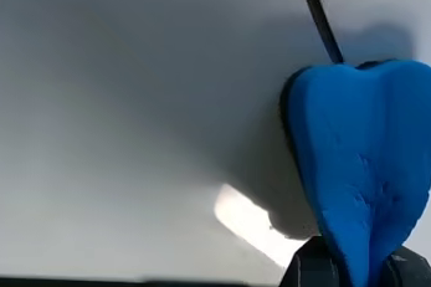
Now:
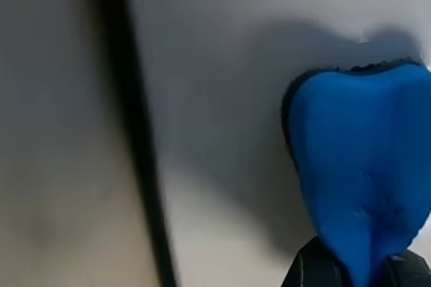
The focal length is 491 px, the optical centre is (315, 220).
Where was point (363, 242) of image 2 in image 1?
moved
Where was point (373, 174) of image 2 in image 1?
moved
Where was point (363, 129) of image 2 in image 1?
moved
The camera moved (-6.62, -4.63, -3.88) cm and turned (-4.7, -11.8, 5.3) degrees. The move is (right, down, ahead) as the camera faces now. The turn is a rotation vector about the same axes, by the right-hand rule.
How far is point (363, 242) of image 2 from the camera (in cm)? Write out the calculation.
In image 1: it moved, so can't triangulate
Depth by eye ≈ 10.7 cm
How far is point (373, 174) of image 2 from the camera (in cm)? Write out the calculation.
In image 1: it moved, so can't triangulate
Depth by eye ≈ 10.3 cm
